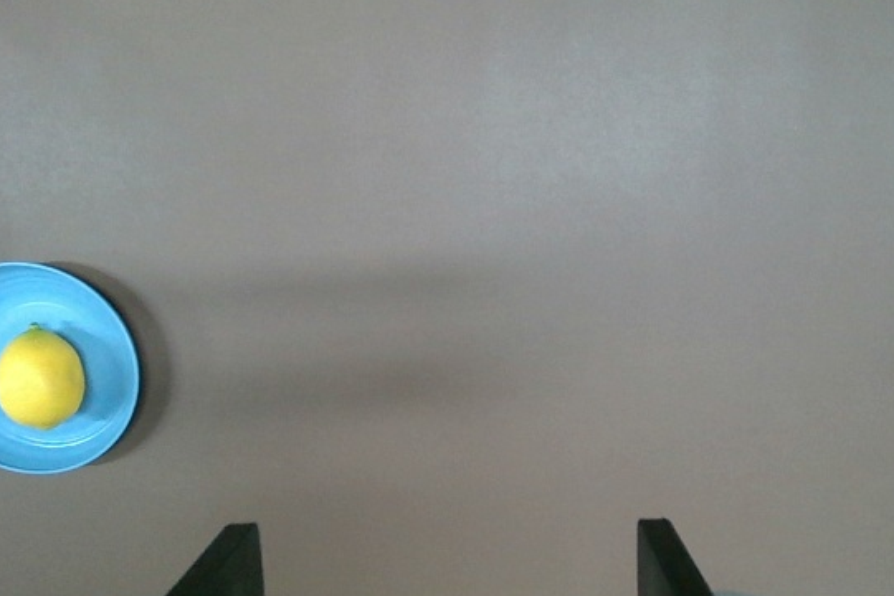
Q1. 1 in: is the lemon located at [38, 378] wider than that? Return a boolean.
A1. true

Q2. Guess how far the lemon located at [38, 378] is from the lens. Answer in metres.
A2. around 0.539 m

